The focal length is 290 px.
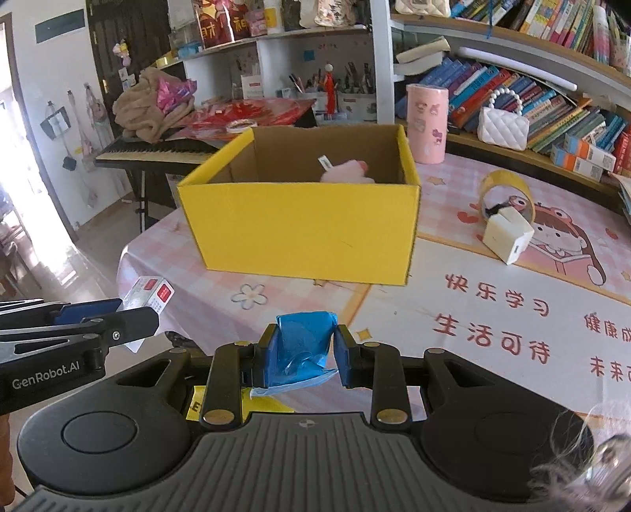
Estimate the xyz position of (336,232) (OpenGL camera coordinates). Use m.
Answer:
(0.030, 0.028, -0.277)

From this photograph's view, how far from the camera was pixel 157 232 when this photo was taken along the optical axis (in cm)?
44.3

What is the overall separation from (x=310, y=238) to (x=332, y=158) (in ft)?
0.675

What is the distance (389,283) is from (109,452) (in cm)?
29.9

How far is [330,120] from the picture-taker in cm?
81.0

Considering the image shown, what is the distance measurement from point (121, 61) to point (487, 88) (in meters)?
2.204

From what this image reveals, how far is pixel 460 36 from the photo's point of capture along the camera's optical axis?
49.4 centimetres

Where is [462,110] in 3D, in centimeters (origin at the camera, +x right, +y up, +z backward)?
(39.3, 37.6, -58.6)

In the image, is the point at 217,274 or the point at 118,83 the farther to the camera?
the point at 118,83

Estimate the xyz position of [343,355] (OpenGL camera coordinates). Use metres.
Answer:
(0.015, -0.036, -0.108)

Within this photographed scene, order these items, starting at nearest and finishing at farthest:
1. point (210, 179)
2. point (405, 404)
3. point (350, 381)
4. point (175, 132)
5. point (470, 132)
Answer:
point (405, 404), point (350, 381), point (210, 179), point (470, 132), point (175, 132)

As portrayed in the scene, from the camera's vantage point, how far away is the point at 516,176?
32.5 centimetres

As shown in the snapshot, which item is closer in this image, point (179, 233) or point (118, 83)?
point (179, 233)

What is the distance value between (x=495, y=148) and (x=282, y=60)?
0.737 meters

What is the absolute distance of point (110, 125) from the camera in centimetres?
190.0

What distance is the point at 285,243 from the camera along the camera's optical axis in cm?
30.1

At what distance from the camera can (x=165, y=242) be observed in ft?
1.367

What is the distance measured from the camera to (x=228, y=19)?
686mm

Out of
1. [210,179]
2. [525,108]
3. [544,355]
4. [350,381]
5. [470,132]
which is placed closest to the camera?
[350,381]

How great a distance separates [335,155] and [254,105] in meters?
0.522

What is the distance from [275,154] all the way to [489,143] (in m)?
0.497

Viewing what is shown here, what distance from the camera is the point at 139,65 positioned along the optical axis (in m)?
1.356
